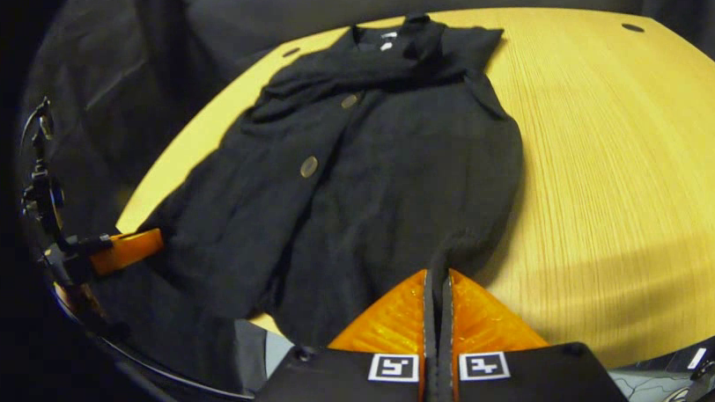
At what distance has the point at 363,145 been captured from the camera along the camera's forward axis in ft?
0.970

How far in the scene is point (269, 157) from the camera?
0.340 m

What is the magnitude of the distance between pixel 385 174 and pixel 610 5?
0.840 metres

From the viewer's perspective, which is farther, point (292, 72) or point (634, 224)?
point (292, 72)

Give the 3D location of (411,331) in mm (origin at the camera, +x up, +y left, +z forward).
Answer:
(-56, -17, 99)

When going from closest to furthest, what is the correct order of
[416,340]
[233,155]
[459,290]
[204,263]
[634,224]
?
[416,340], [459,290], [634,224], [204,263], [233,155]

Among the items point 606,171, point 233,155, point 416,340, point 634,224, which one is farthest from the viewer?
point 233,155

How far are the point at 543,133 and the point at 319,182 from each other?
8.96 inches

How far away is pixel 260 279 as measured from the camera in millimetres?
232

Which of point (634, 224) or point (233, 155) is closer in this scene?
point (634, 224)

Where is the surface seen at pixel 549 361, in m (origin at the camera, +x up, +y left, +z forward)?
(-0.056, -0.051, 0.058)

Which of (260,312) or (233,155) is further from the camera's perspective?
(233,155)

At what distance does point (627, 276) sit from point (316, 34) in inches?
38.49

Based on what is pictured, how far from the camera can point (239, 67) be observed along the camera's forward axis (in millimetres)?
960

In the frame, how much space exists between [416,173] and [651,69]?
1.459ft

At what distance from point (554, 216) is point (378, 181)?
0.492 ft

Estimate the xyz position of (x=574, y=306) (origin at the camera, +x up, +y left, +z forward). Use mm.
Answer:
(-82, -132, 136)

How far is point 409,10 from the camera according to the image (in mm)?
640

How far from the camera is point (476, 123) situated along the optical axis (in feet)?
0.843

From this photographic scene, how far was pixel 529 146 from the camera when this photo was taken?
22.8 centimetres

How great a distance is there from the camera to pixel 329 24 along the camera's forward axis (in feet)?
2.456

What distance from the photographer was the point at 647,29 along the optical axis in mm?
296

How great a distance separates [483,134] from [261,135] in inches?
11.37
